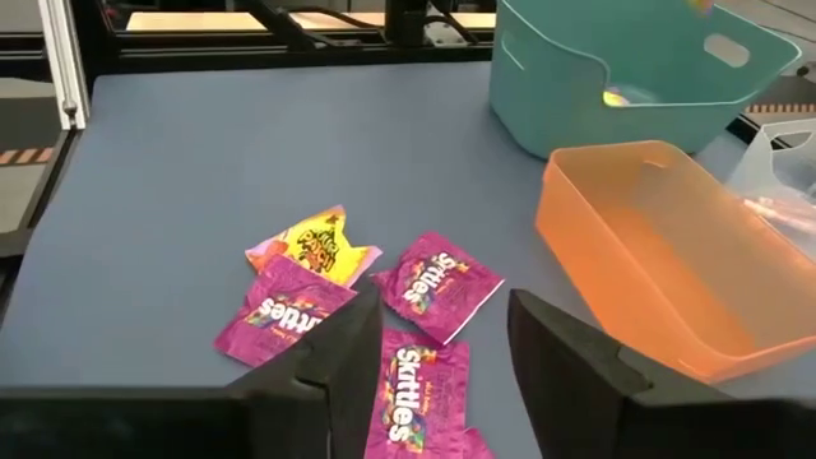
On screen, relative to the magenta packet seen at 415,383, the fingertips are higher.
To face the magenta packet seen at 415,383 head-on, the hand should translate 0.3 inches to the left and 4.6 inches down.
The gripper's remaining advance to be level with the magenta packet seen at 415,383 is 4.1 inches.
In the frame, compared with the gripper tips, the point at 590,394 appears lower.
